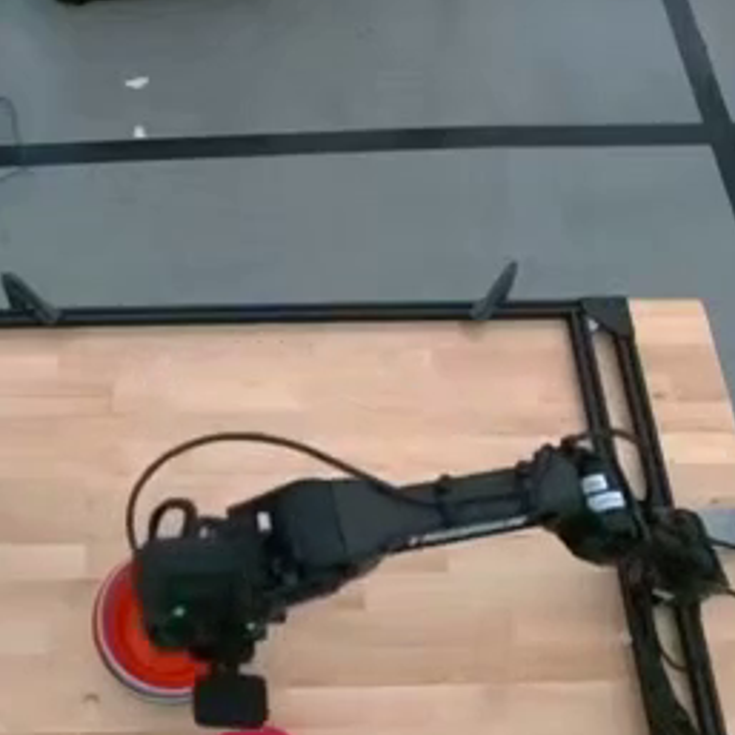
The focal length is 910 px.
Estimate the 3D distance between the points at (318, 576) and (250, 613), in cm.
10.7
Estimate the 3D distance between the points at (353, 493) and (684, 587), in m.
0.470
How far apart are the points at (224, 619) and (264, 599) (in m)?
0.105
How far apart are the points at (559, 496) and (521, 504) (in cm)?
2.9
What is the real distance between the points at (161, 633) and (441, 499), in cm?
23.8
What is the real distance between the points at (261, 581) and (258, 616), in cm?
7.8
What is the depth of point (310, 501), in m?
0.632
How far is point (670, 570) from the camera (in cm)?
89.5
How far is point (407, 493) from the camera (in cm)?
65.1
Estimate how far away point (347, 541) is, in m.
0.623
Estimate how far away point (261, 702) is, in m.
0.738
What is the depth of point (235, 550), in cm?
65.6
